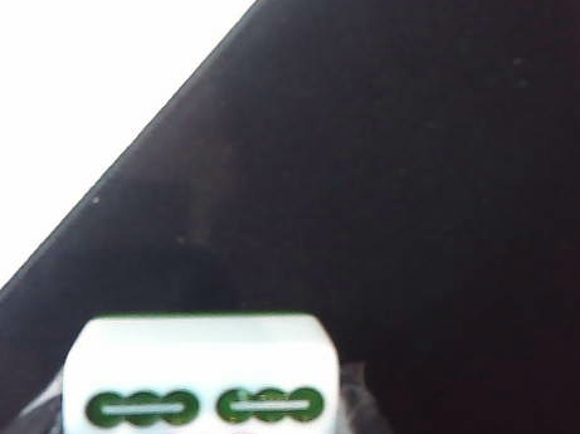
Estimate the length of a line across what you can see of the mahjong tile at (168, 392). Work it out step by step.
Real span ≈ 4.4 cm
Opposite edges: (62, 392), (340, 392)
Span in the image = 340 − 62 = 278 px
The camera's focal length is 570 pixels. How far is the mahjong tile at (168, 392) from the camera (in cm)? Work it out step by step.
Distance from the camera = focal length × real span ÷ span in the image = 570 × 4.4 ÷ 278 = 9.0 cm
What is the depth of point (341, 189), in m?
0.11
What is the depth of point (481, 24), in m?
0.11
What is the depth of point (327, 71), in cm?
11.3
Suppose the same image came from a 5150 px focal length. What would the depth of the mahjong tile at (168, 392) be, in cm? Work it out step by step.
Distance from the camera = focal length × real span ÷ span in the image = 5150 × 4.4 ÷ 278 = 81.5 cm
